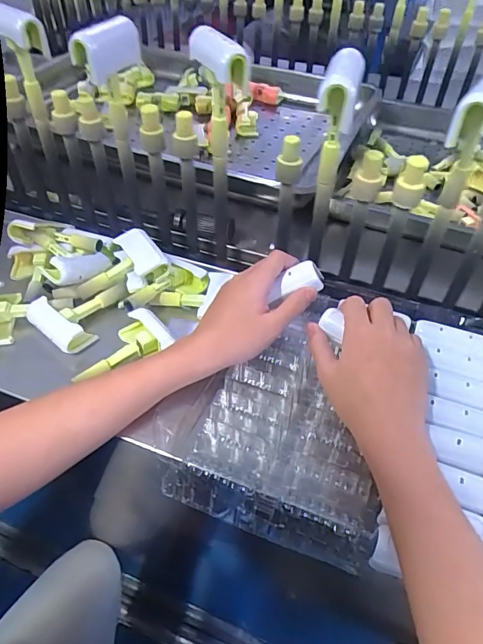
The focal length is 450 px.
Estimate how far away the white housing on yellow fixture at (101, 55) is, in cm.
41.1
